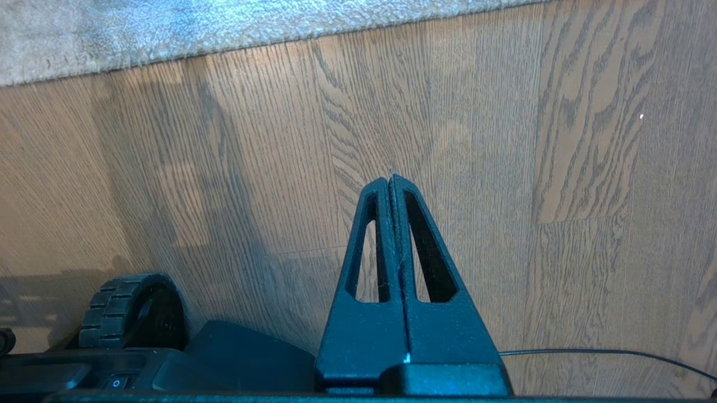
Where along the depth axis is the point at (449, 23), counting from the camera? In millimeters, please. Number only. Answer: 385
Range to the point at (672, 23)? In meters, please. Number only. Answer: 0.383
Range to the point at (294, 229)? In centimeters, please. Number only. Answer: 49.7
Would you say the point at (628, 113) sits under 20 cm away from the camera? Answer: No.
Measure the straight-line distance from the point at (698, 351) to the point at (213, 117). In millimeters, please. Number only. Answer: 794
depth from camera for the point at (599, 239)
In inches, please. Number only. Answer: 19.2
